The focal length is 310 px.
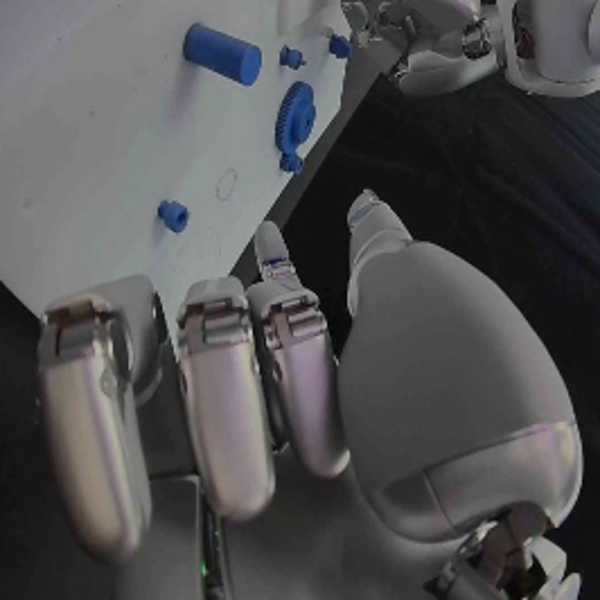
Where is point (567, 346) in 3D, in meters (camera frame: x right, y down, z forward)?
(0.745, 0.135, 0.633)

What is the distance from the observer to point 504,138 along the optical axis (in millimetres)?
947

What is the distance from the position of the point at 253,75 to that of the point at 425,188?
81.8cm

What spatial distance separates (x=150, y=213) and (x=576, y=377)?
97.3 cm

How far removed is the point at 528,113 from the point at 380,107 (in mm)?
843

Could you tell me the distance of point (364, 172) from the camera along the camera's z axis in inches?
32.67

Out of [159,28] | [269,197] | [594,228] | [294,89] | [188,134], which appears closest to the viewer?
[159,28]

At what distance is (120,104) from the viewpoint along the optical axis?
10.8cm

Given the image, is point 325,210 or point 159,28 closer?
point 159,28

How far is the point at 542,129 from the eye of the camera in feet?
3.32

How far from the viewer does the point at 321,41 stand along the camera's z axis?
10.49 inches

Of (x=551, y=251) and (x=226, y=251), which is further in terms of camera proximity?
(x=551, y=251)

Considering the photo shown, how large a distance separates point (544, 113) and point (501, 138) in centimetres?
52.4

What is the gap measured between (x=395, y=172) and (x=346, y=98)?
45.7 cm

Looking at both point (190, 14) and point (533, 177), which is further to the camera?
point (533, 177)

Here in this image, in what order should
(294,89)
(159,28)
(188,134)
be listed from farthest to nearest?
(294,89)
(188,134)
(159,28)

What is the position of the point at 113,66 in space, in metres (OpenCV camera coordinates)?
(-0.079, -0.070, 0.097)

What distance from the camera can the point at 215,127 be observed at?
0.600ft

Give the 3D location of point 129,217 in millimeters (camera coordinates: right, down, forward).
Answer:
(-88, -30, 142)

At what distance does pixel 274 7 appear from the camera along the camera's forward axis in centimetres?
17.9

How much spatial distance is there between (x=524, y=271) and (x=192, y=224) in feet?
2.92

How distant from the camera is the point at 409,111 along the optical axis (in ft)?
3.13

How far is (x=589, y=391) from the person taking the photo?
58.3 centimetres
